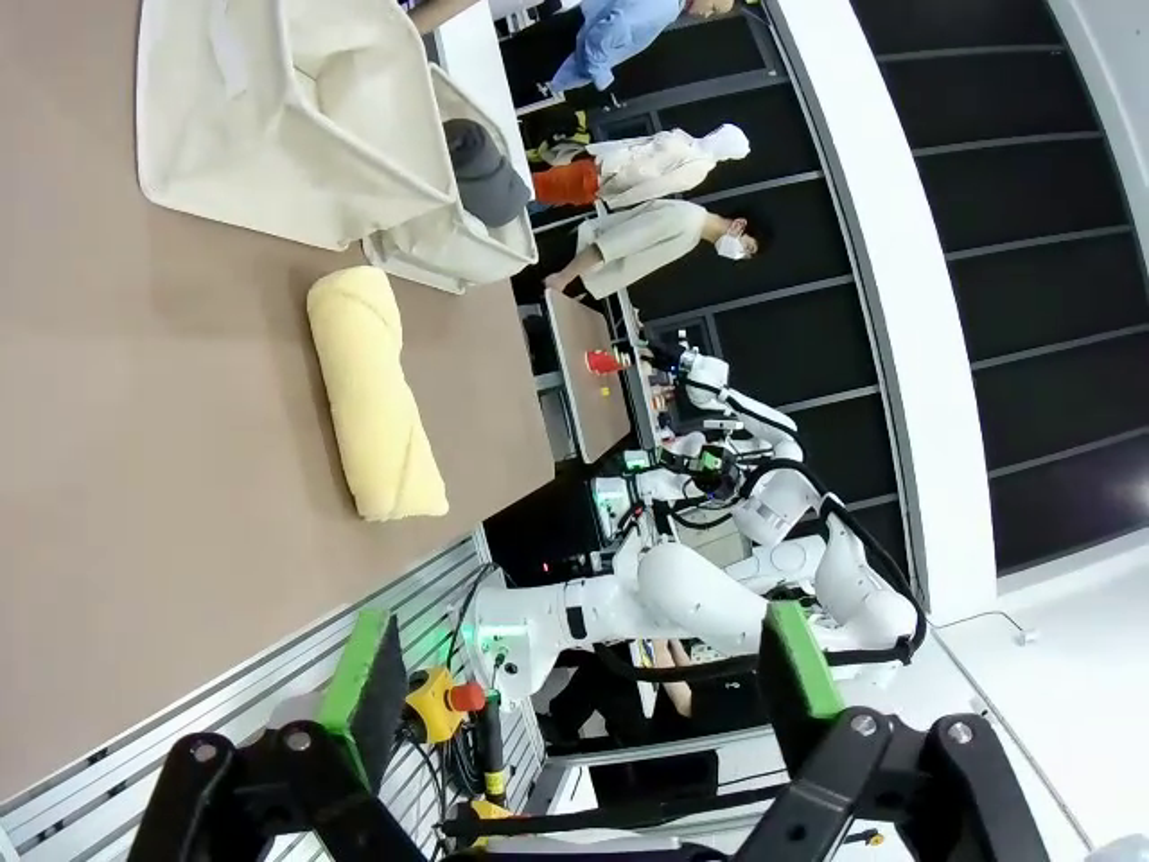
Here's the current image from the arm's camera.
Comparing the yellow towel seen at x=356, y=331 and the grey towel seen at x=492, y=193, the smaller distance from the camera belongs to the yellow towel.
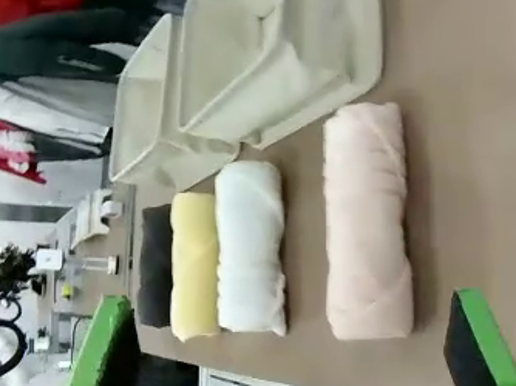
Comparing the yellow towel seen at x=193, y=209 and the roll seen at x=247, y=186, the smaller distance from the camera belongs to the roll.
